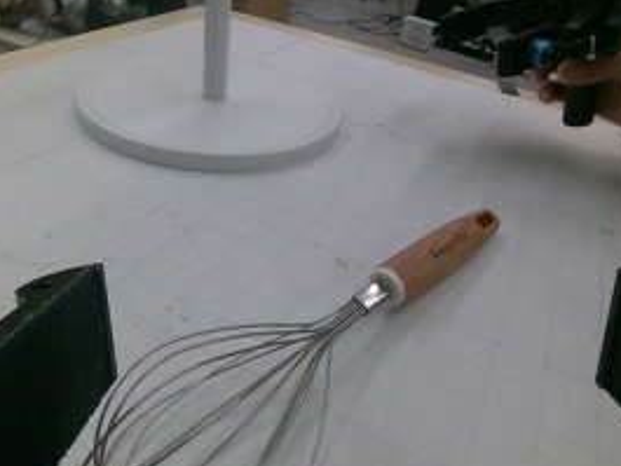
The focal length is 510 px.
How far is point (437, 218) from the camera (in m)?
0.331
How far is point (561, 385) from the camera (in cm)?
23.2
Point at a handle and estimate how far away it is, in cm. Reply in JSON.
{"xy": [420, 265], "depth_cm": 25.2}
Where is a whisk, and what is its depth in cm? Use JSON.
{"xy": [200, 415], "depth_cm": 19.5}
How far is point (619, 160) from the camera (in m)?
0.454
